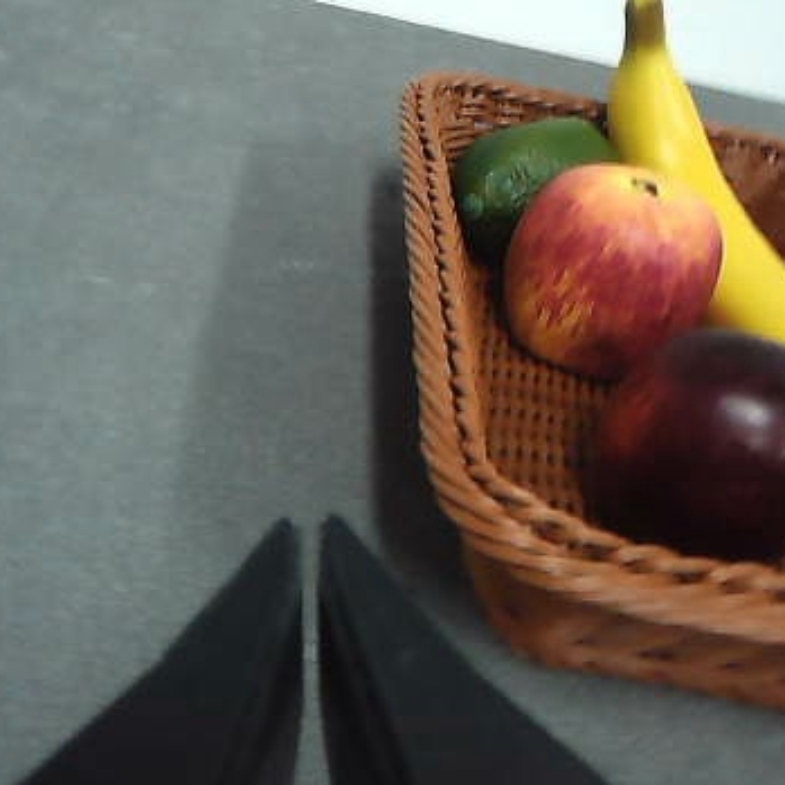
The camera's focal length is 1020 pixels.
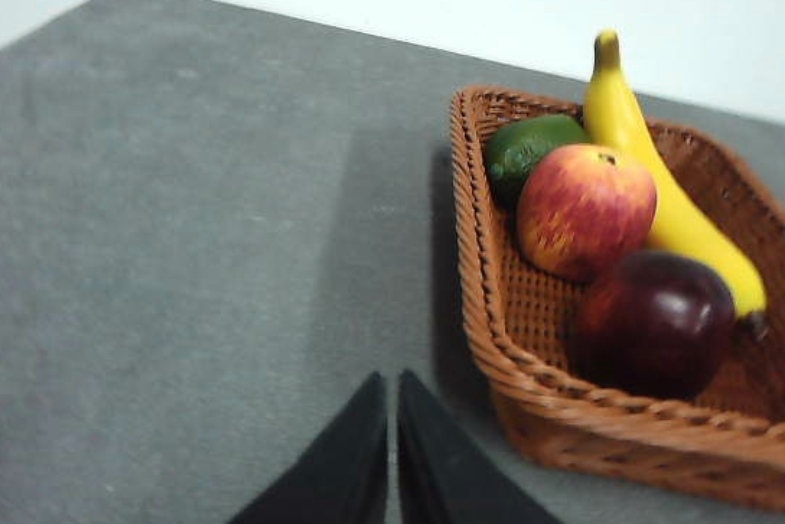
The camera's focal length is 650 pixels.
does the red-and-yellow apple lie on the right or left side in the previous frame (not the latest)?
Right.

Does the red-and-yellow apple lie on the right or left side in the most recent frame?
Right.

